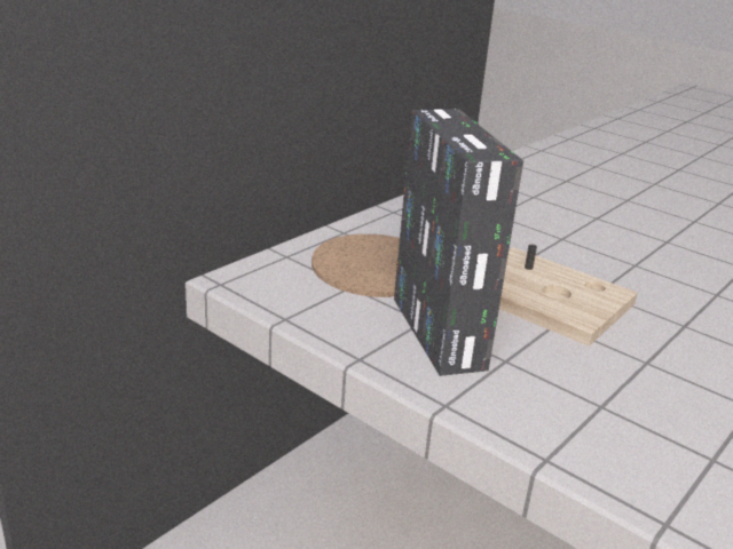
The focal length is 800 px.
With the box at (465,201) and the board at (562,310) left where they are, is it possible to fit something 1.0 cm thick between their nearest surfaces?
Yes.
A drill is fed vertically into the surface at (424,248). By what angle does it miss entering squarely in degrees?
90 deg.
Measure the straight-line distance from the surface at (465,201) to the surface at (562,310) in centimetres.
14.1 cm.
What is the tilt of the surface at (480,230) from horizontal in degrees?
90 deg.
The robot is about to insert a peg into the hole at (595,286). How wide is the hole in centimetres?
1.4 cm.
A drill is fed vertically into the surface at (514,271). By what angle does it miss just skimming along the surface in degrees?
90 deg.
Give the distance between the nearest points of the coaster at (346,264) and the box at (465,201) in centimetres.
0.5 cm.
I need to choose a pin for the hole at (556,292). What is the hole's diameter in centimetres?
1.9 cm.
